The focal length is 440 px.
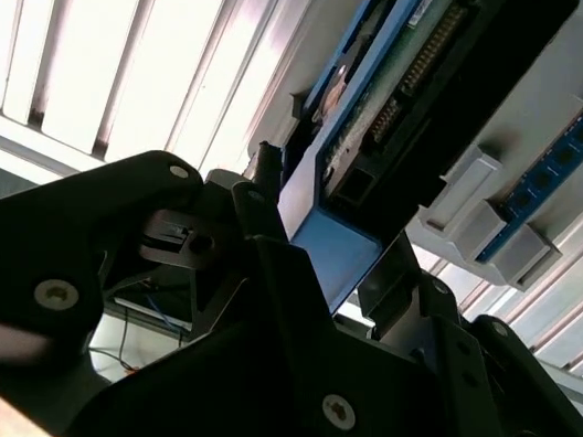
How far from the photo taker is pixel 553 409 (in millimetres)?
94

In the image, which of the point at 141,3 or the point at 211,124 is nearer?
the point at 141,3

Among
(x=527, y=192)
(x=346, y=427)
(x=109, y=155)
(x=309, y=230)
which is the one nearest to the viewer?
(x=346, y=427)

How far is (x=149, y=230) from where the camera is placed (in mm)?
100

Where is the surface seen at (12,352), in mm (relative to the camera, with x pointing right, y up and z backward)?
(-41, -20, -63)

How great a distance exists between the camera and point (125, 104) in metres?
0.258

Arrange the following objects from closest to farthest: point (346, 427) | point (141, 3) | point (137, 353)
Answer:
point (346, 427), point (141, 3), point (137, 353)

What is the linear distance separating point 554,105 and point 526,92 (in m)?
0.020

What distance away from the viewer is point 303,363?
0.071 m

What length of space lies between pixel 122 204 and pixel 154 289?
117.1 cm

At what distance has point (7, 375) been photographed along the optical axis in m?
0.064

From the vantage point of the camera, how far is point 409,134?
0.342 ft

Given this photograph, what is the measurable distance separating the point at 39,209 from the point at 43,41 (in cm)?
20.8

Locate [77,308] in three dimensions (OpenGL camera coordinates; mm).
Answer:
(-33, -14, -67)

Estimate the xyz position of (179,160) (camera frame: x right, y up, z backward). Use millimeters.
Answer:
(-29, 15, -113)

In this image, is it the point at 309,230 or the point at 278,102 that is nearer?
the point at 309,230

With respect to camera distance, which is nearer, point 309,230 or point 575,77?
point 309,230

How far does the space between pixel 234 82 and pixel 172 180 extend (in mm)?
160

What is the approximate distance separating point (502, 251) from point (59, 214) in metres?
0.279

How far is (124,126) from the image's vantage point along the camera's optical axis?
26.5cm

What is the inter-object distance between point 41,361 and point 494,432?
0.250 feet

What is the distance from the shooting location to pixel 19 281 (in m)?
0.067

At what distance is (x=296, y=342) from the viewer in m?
0.074
